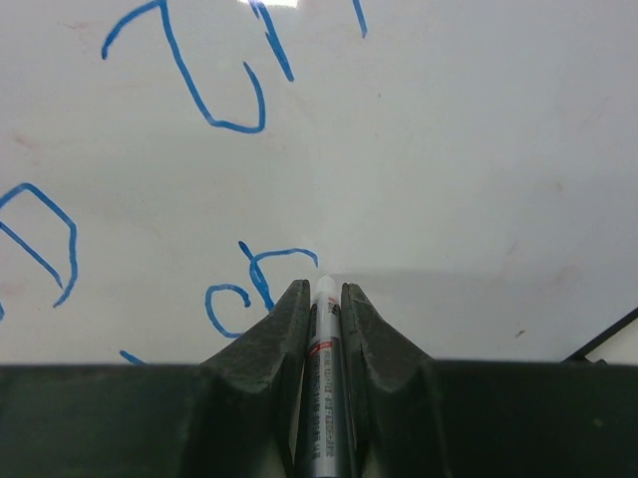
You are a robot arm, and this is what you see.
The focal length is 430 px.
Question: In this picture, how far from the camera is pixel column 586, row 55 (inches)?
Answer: 6.8

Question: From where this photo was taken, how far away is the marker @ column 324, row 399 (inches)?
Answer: 3.5

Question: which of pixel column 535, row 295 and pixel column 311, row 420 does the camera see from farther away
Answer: pixel column 535, row 295

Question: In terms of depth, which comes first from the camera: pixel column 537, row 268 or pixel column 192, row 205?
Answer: pixel column 192, row 205

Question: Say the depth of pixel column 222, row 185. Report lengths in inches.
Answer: 6.6

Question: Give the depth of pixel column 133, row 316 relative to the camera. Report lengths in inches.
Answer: 7.1

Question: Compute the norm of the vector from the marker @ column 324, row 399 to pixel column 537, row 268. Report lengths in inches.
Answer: 6.1

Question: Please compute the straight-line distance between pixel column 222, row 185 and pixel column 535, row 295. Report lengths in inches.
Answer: 6.2

